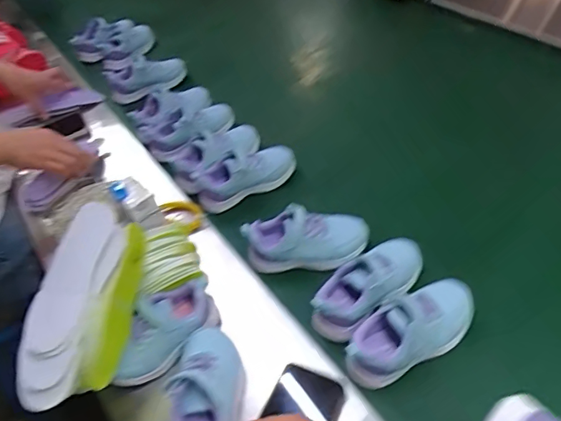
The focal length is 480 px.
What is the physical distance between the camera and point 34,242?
837mm

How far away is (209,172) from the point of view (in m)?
0.809

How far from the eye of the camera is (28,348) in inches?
19.14

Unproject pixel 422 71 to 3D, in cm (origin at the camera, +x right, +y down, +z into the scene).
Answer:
(42.7, -41.7, 143.8)

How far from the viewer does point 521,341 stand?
0.730 metres

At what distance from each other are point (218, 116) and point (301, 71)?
1.026 ft

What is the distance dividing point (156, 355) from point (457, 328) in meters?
0.362

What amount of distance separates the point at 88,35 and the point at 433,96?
3.262 ft

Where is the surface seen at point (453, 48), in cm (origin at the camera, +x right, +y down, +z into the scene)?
(49.7, -46.6, 137.7)

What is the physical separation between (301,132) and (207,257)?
75.5cm

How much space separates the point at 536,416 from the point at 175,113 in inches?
30.09

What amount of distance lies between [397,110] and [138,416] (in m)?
1.191

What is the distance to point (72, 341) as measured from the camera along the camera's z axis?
49.4 cm

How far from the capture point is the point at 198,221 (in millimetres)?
753

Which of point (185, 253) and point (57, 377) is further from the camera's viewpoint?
point (185, 253)

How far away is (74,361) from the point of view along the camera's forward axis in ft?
1.607

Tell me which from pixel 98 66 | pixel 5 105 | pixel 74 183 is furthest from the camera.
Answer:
pixel 98 66

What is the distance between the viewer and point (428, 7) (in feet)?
4.330

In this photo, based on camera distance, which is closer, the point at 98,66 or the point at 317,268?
the point at 317,268

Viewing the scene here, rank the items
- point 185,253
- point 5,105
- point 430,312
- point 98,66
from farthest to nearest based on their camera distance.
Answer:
point 98,66 → point 5,105 → point 185,253 → point 430,312

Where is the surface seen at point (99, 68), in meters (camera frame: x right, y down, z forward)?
(-0.485, -0.381, 1.294)

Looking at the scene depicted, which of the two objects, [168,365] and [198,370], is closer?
[198,370]

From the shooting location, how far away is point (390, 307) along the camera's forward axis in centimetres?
56.3
